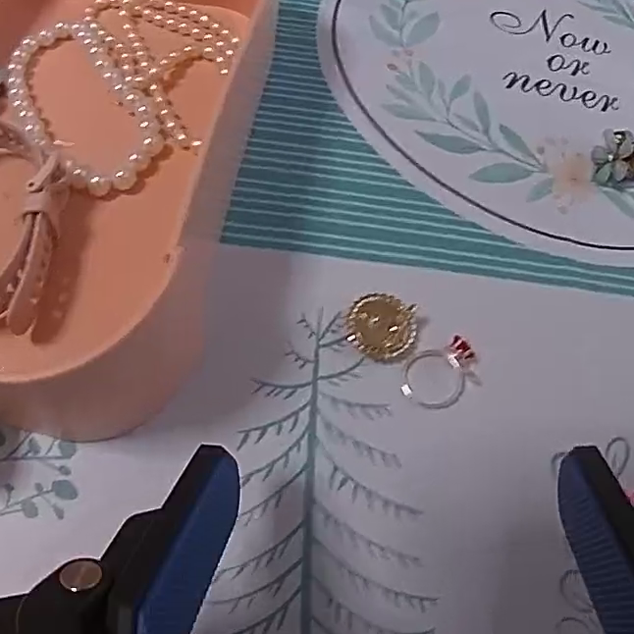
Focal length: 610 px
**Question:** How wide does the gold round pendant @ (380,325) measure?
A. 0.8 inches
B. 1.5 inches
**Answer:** A

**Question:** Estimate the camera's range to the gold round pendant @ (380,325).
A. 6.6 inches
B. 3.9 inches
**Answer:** A

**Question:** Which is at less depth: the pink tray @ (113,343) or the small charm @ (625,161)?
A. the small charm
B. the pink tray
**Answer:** B

